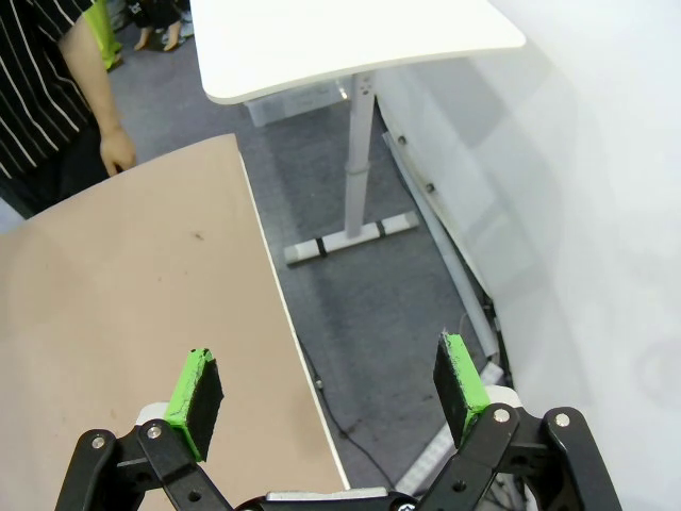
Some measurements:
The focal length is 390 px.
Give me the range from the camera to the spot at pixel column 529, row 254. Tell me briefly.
The camera is separated from the spot at pixel column 529, row 254 by 1.010 m.
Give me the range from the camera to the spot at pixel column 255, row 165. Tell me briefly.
The camera is separated from the spot at pixel column 255, row 165 by 1.606 m.
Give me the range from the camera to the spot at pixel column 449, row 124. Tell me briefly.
The camera is separated from the spot at pixel column 449, row 124 by 1.223 m.
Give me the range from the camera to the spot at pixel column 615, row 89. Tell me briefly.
The camera is separated from the spot at pixel column 615, row 89 by 0.550 m.
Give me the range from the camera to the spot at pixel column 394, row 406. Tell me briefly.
The camera is separated from the spot at pixel column 394, row 406 by 1.261 m.
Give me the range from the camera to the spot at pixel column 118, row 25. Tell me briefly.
The camera is separated from the spot at pixel column 118, row 25 by 2.126 m.
